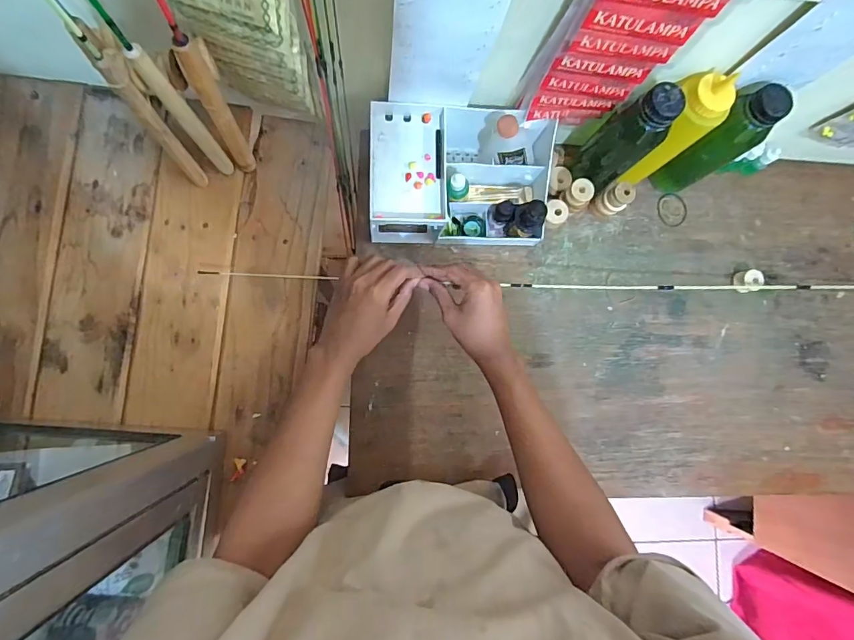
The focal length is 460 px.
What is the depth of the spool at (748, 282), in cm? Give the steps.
Opposite edges: (731, 280), (765, 280)
Actual size: about 4.8 cm
Size in pixels = 765 - 731 = 34 px
Depth = focal length * actual size / size in pixels = 460 * 4.8 / 34 = 64.9 cm
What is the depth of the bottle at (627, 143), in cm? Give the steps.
Opposite edges: (573, 178), (682, 90)
Actual size: about 17.4 cm
Size in pixels = sqrt((682 - 573)^2 + (178 - 90)^2) = 140 px
Depth = focal length * actual size / size in pixels = 460 * 17.4 / 140 = 57.2 cm
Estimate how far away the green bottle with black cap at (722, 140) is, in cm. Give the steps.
Opposite edges: (669, 194), (781, 84)
Actual size: about 20.0 cm
Size in pixels = sqrt((781 - 669)^2 + (194 - 84)^2) = 157 px
Depth = focal length * actual size / size in pixels = 460 * 20.0 / 157 = 58.6 cm
